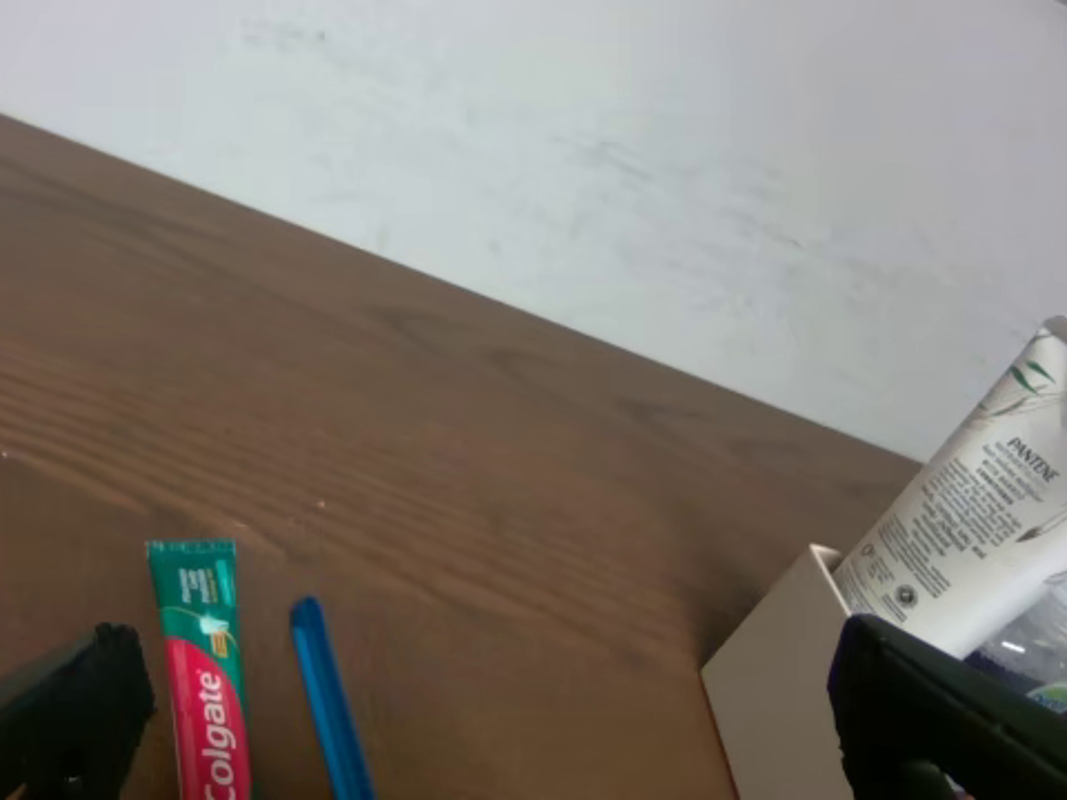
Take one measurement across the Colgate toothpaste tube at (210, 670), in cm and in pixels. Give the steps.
True size ≈ 2.3 cm
Endpoints: (169, 673), (240, 668)
Size in the image = sqrt((240 - 169)^2 + (673 - 668)^2) = 71 px
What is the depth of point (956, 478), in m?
0.261
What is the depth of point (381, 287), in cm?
56.4
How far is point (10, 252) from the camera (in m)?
0.422
